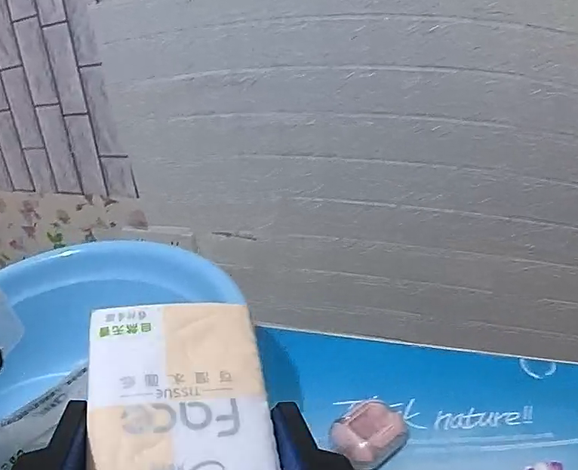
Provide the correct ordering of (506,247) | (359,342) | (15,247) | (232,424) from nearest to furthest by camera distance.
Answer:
(232,424) < (359,342) < (506,247) < (15,247)

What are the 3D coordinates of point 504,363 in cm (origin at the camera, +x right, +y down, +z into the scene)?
(18.5, 9.8, 34.6)

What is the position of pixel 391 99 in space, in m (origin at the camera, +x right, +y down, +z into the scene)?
(0.162, -0.206, 0.677)

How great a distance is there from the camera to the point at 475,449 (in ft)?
0.911

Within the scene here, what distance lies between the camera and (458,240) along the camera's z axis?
0.764 meters

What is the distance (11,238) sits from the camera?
1087mm

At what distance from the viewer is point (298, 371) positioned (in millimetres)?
349

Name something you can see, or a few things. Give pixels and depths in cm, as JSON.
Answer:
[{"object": "yellow-and-white tissue pack", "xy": [179, 416], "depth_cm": 10.1}, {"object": "bench", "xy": [519, 453], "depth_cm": 27.0}]

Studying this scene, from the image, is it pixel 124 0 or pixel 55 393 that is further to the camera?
pixel 124 0

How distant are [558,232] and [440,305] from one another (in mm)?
269

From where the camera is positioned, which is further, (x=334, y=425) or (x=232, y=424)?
(x=334, y=425)

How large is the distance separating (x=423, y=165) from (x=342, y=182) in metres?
0.141

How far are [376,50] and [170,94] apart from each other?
35.8 centimetres

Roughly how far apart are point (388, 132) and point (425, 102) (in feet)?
0.256

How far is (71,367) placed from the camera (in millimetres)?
342

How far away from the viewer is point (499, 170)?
0.683 metres

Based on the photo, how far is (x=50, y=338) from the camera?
337mm

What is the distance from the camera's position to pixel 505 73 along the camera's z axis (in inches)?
23.74
